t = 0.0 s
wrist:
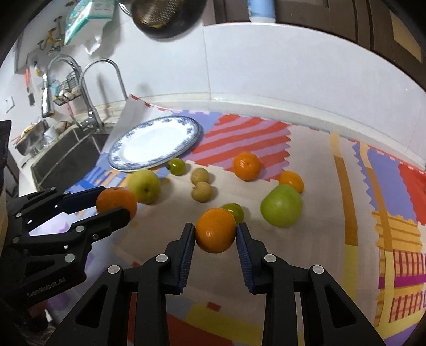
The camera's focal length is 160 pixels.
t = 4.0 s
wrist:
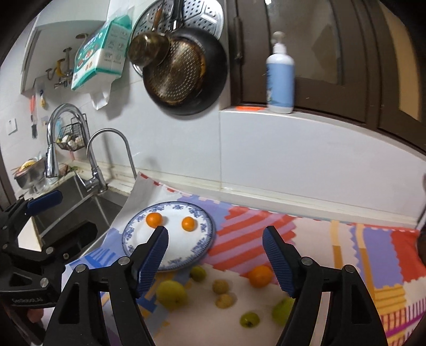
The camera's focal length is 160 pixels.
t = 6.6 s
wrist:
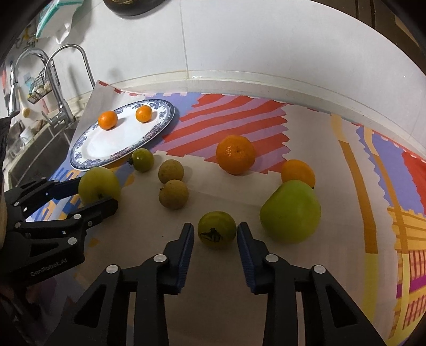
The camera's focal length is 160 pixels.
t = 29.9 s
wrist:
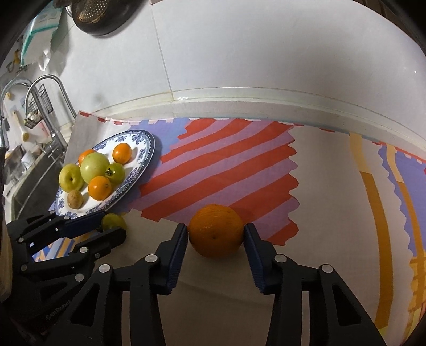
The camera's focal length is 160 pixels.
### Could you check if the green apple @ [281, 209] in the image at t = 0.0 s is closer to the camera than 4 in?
no

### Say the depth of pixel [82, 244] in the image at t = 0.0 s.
2.9 in

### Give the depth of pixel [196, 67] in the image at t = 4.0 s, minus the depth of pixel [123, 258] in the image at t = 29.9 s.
5.4 in

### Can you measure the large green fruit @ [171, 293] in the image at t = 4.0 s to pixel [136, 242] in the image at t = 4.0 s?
6.9 in

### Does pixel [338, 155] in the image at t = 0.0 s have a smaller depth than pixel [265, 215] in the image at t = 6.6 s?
no

